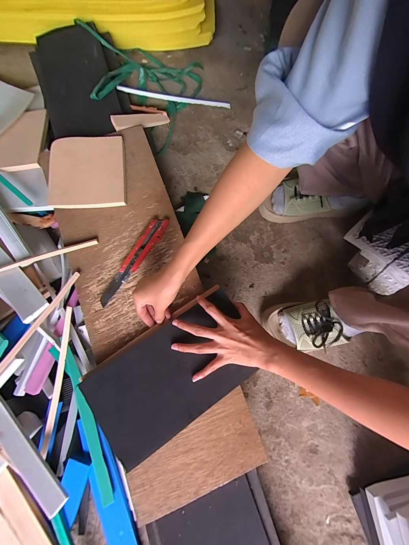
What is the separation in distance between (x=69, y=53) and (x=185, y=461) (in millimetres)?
885

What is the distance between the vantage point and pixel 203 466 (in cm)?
37.4

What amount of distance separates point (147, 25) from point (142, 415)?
90.6cm

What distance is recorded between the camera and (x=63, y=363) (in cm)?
40.0

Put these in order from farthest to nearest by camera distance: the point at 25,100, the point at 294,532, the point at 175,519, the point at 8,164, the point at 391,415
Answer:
the point at 25,100 → the point at 8,164 → the point at 294,532 → the point at 175,519 → the point at 391,415

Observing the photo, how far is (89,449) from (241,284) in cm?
41.4

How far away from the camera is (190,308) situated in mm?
416

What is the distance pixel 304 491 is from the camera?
1.406ft

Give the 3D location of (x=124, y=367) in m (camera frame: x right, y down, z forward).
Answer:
(-0.133, 0.158, 0.378)

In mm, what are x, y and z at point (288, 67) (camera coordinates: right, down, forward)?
(88, -214, 238)

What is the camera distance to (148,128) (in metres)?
0.555

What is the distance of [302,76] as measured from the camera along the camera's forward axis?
201 millimetres

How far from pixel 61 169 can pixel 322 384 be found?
1.895 ft

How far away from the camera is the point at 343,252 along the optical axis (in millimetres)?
541

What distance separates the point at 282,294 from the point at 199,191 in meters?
0.315

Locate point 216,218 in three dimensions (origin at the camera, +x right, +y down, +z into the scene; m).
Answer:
(0.015, -0.070, 0.298)

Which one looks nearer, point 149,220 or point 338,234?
point 149,220

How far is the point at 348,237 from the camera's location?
465 mm

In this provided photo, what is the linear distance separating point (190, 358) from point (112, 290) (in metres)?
0.190

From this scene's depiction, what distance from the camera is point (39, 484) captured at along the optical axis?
1.131 feet

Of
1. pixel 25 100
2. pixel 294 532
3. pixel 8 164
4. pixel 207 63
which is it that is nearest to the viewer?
pixel 294 532

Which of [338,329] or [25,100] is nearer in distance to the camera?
[338,329]

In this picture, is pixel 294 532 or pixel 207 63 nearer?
pixel 294 532
